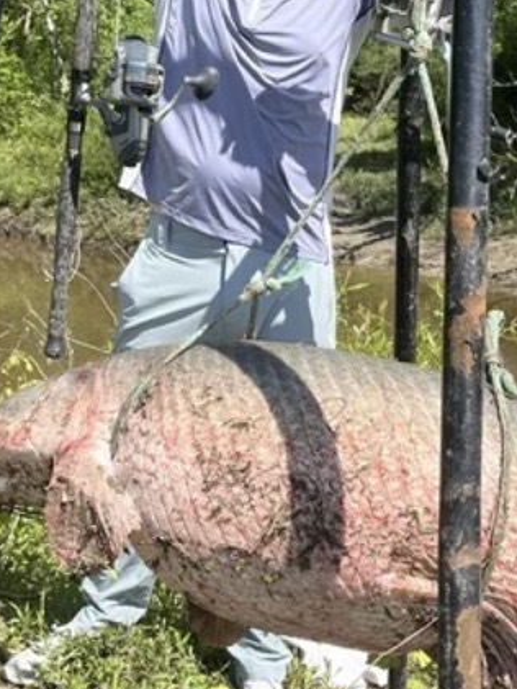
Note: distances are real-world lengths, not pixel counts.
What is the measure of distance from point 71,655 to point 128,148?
5.07 feet

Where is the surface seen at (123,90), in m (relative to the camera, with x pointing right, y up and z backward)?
(-0.25, 0.47, -2.42)

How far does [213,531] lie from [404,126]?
113 centimetres

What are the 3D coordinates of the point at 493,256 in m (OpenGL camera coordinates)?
(2.07, 0.78, -11.19)

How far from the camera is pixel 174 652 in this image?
360 centimetres

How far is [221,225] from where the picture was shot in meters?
2.92

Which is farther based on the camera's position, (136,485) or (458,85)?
(136,485)

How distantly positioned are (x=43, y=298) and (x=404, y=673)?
25.6 feet

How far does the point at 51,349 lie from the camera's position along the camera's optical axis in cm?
239

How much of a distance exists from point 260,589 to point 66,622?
1.90 meters

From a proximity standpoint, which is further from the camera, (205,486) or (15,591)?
(15,591)

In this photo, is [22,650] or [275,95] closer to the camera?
[275,95]

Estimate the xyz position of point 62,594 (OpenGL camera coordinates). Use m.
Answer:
(-0.60, -0.77, -4.01)

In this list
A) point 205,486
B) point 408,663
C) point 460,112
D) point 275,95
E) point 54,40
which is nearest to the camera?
point 460,112

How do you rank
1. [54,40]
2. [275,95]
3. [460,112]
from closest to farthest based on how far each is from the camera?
[460,112], [275,95], [54,40]

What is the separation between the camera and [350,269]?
1136 centimetres

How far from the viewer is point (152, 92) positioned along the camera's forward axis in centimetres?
247

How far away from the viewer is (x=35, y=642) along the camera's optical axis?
364 cm

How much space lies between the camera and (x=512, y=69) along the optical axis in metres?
17.1

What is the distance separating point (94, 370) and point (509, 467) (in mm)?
768

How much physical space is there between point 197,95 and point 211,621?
3.46ft

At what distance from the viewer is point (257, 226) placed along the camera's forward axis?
2.93 m

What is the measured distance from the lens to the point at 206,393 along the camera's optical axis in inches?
84.7
